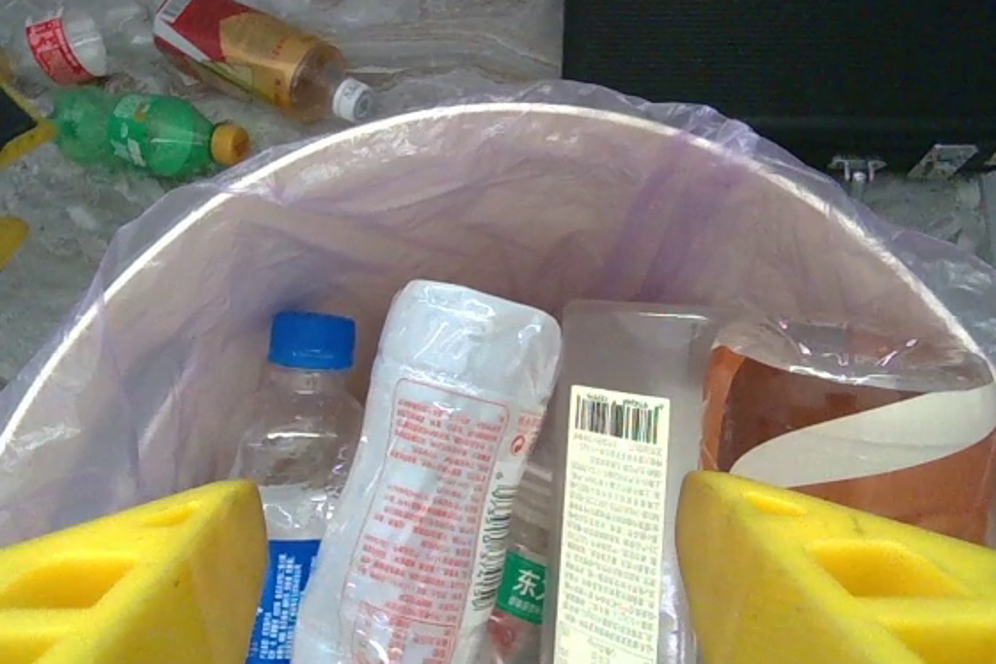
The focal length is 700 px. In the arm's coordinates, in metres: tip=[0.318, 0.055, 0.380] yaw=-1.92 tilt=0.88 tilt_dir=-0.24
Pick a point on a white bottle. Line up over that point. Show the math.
White bottle: pixel (297, 446)
Where the gripper would land: (532, 540)
Offset right in the picture ≈ -0.076 m
Offset up in the picture ≈ 0.031 m
Picture right, in the arm's axes = (cos(yaw), sin(yaw)) = (cos(-1.92), sin(-1.92)) = (-0.342, -0.940)
Picture up, in the arm's axes = (-sin(yaw), cos(yaw)) = (0.940, -0.342)
Move = offset right × picture right + offset up × picture up = -0.076 × (-0.342, -0.940) + 0.031 × (0.940, -0.342) = (0.055, 0.061) m
Goal = tip + move = (0.318, 0.055) + (0.055, 0.061) = (0.373, 0.116) m
Distance to move = √(0.055² + 0.061²) = 0.082 m
Lined up already (within 0.02 m)? 0.082 ≥ 0.02, so no
